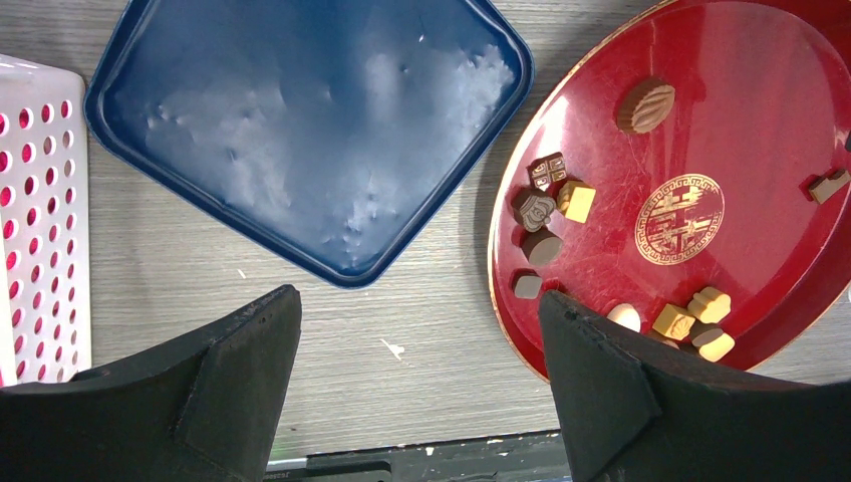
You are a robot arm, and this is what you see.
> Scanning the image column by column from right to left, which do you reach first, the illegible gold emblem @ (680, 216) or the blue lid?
the illegible gold emblem
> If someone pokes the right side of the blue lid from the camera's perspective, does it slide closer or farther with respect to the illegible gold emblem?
farther
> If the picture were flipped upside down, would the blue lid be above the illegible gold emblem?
no
